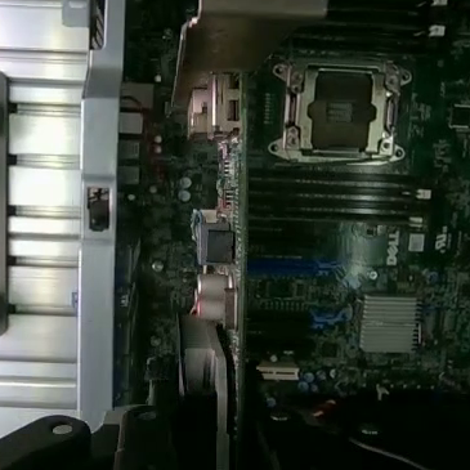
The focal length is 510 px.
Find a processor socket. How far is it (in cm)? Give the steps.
Location: (340, 103)
Endpoints: (338, 161), (341, 60)
Size in the image = √((341 − 338)² + (161 − 60)²) = 101 px
Physical size ≈ 7.3 cm
Depth = focal length × physical size ÷ size in the image = 510 × 7.3 ÷ 101 = 36.9 cm
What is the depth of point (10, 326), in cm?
41.0
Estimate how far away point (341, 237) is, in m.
0.38
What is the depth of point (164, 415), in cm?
11.3
